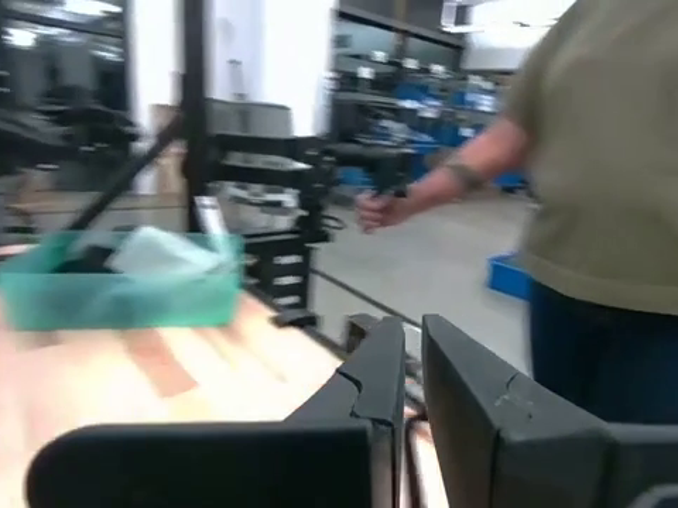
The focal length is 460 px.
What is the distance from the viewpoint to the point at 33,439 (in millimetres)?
359

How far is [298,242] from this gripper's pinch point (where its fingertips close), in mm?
806

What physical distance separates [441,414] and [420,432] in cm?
32.5

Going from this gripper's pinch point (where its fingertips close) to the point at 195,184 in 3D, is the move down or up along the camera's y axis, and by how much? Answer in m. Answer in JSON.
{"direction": "up", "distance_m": 0.133}

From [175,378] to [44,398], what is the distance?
0.10m

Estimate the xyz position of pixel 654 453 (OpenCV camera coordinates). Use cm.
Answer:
(2.5, 1.6, 3.4)

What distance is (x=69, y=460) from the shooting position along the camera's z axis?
36 millimetres

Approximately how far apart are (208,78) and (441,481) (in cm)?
64.8

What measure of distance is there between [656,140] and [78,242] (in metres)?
0.78

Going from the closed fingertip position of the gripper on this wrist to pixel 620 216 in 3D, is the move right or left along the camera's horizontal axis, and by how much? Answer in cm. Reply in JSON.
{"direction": "right", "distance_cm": 35.1}

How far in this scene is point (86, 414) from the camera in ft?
1.28

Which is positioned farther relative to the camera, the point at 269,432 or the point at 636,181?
the point at 636,181

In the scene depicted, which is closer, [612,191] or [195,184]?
[612,191]

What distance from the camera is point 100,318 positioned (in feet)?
1.76

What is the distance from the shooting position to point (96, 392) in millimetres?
420

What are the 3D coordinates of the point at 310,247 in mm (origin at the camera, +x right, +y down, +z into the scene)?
(-56, -12, 925)

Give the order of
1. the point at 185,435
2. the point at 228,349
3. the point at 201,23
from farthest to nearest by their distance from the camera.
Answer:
the point at 201,23, the point at 228,349, the point at 185,435

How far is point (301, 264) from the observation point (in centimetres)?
91.8

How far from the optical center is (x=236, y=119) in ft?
10.85

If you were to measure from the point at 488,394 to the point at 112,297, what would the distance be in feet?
1.77

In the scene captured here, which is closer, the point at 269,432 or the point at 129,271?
the point at 269,432

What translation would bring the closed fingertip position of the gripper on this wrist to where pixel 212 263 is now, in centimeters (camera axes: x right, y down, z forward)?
(-18.1, -0.8, 49.8)

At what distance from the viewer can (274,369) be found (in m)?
0.48

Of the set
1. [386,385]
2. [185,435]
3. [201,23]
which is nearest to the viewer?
[185,435]

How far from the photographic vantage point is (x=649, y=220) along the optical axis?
0.55m

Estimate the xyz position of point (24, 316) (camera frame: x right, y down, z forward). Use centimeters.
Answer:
(-33.8, 6.8, 51.8)

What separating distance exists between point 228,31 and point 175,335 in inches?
187.62
